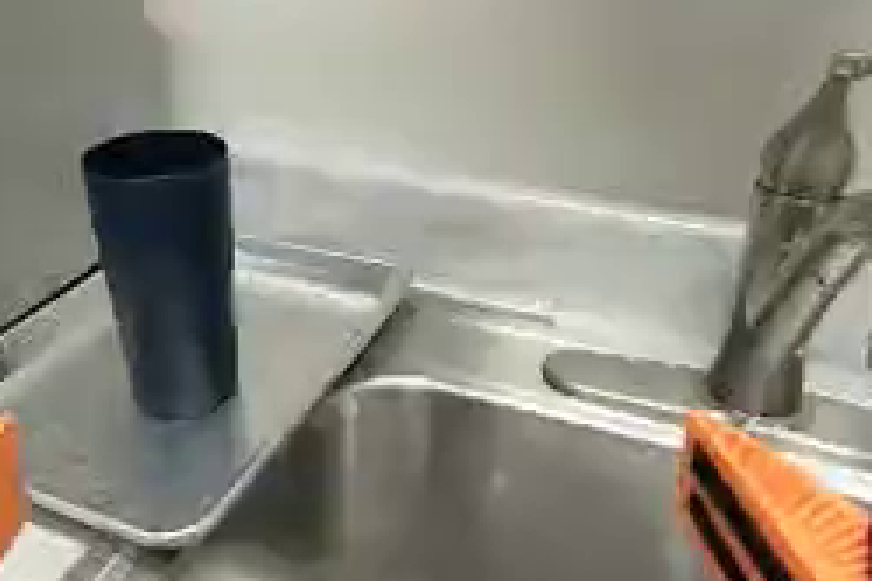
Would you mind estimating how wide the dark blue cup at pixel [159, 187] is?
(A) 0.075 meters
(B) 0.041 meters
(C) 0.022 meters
A
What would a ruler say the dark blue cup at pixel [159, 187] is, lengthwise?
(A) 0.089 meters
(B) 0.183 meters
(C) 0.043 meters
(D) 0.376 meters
B
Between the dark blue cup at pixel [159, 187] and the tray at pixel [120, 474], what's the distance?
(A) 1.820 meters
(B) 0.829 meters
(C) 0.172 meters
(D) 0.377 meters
C
